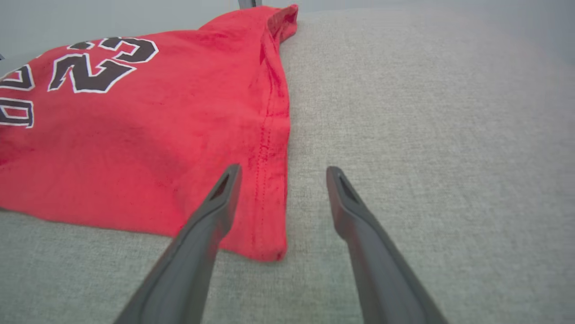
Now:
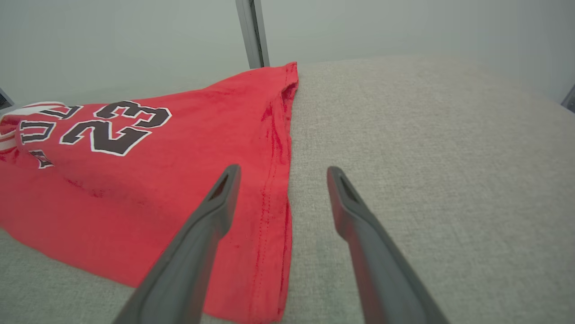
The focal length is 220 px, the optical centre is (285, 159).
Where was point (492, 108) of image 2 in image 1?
[485, 61]
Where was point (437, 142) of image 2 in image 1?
[414, 93]
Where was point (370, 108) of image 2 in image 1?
[349, 57]
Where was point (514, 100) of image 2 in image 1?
[513, 54]
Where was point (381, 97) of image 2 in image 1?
[364, 46]
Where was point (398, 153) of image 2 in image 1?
[367, 102]
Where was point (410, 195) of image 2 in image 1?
[370, 145]
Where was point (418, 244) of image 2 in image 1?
[367, 193]
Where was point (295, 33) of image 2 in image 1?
out of view
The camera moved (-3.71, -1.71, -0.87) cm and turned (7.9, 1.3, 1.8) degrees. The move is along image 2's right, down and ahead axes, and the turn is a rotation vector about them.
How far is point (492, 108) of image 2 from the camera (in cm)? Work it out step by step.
Match in image 1: (485, 61)
Lens distortion: too large to triangulate
Estimated depth ~ 22.6 cm
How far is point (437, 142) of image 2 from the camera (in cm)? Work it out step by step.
Match in image 1: (414, 93)
Lens distortion: small
Without the rotation = (414, 93) rotated by (-7.9, -1.3, -1.8) degrees = (402, 122)
Disparity in x = 402 - 437 = -35 px
Pixels from centre = 402 - 285 = 117 px
Depth = (focal length * move right - pixels from centre * move ahead) / disparity = (220 * (-3.71) - 117 * (-0.87)) / (-35) = (-816.2 - (-101.79)) / (-35) = -714.41 / (-35) = 20.4 cm
